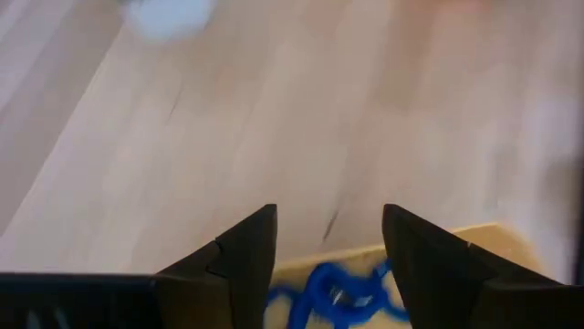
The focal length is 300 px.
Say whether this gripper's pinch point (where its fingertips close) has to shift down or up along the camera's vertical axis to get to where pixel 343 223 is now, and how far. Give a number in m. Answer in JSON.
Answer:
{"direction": "down", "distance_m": 0.029}

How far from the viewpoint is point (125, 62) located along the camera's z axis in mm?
260

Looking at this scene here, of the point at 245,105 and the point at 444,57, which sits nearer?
the point at 245,105

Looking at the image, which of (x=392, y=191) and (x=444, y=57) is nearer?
(x=392, y=191)

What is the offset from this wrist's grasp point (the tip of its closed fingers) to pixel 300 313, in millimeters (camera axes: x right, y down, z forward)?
(-5, 94, 120)

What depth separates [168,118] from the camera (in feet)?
0.84

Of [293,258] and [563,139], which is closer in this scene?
[293,258]

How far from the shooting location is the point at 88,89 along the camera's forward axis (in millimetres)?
252

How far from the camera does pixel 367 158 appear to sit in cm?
27.0

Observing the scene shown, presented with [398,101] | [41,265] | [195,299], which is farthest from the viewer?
[398,101]

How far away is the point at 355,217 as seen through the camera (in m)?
0.26

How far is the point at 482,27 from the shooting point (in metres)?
0.31

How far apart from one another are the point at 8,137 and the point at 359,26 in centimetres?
32.5

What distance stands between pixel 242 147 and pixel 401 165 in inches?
5.73

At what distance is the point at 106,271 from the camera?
0.23m

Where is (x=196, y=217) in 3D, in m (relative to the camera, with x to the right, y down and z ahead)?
(-0.080, 0.041, 0.243)

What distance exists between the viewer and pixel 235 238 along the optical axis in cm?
7.5

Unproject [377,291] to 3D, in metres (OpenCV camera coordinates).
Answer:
(0.067, 0.100, 0.237)

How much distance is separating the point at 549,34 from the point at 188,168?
40.8 centimetres

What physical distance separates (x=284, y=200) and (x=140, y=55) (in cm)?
18.2

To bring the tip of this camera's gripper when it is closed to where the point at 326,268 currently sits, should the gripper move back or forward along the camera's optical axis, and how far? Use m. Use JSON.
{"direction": "forward", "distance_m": 0.128}

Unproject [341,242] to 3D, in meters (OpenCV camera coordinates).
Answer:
(0.040, 0.064, 0.253)

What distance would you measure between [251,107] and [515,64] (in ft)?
0.93

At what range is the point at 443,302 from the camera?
0.06 metres

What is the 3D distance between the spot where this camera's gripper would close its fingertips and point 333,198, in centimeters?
15.2

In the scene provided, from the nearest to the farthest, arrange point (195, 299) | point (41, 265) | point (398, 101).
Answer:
point (195, 299) → point (41, 265) → point (398, 101)

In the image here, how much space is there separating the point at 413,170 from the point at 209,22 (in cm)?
23.6
